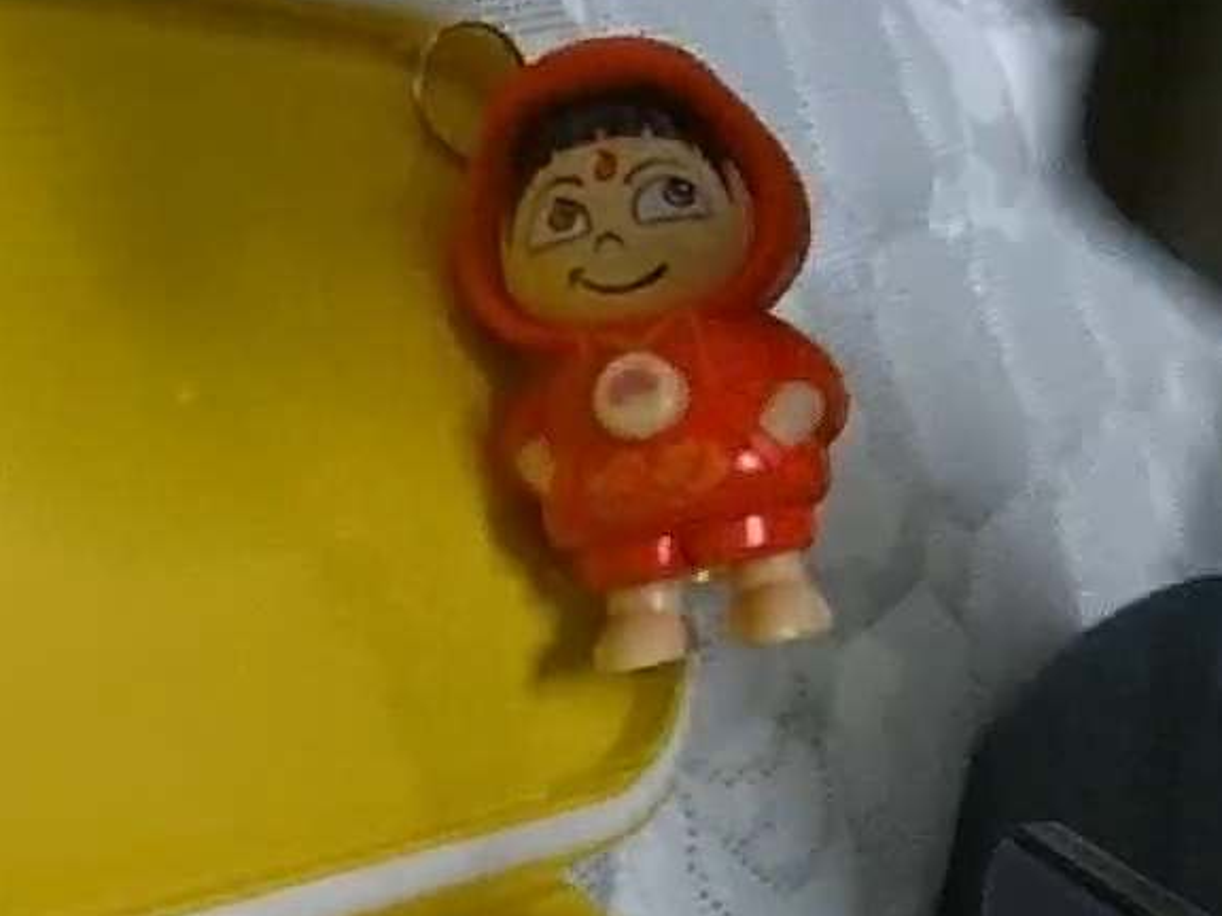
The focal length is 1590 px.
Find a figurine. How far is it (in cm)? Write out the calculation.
Position in the image: (631, 217)
Edges: (593, 42), (698, 576)
Span in pixels = √((698 - 593)² + (576 - 42)²) = 544 px
Physical span ≈ 7.8 cm
Depth = focal length × physical span / span in pixels = 1590 × 7.8 / 544 = 22.8 cm
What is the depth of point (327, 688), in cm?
20.4
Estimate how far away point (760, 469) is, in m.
0.216
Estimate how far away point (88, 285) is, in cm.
19.4
